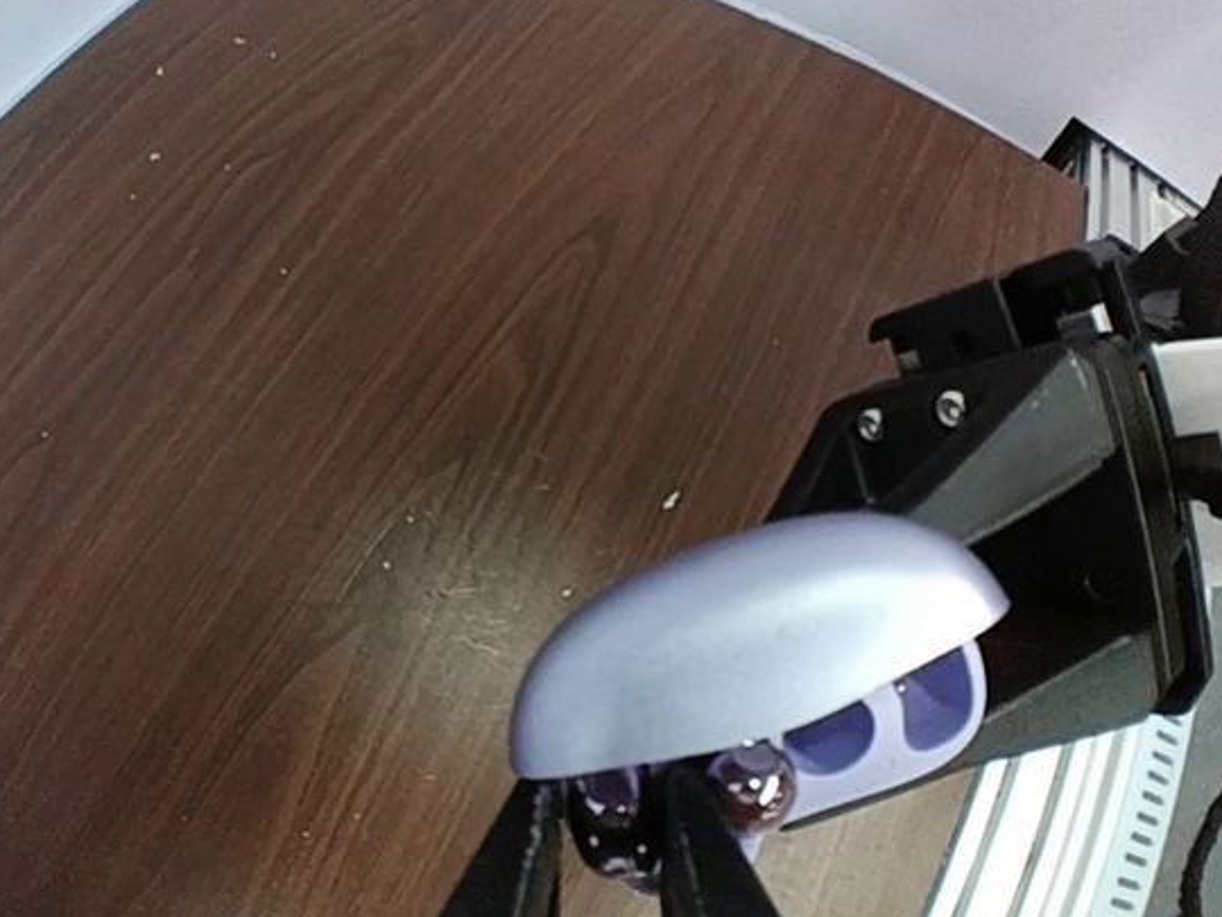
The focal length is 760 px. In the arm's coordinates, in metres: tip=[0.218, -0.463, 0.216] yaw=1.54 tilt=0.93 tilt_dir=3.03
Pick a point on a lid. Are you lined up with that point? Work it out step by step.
Lid: pixel (766, 623)
Spot straight below the gripper: (612, 803)
Error right in the image ≈ 0.012 m
Error up in the image ≈ 0.018 m
Image right, in the arm's axes = (cos(yaw), sin(yaw)) = (cos(1.54), sin(1.54)) = (0.031, 1.000)
Image up, in the arm's axes = (-sin(yaw), cos(yaw)) = (-1.000, 0.031)
Move = error right × image right + error up × image up = 0.012 × (0.031, 1.000) + 0.018 × (-1.000, 0.031) = (-0.018, 0.013) m
Goal = tip + move = (0.218, -0.463) + (-0.018, 0.013) = (0.200, -0.450) m
Length of the move = √((-0.018)² + 0.013²) = 0.022 m
Lined up (within 0.02 m)? 0.022 ≥ 0.02, so no
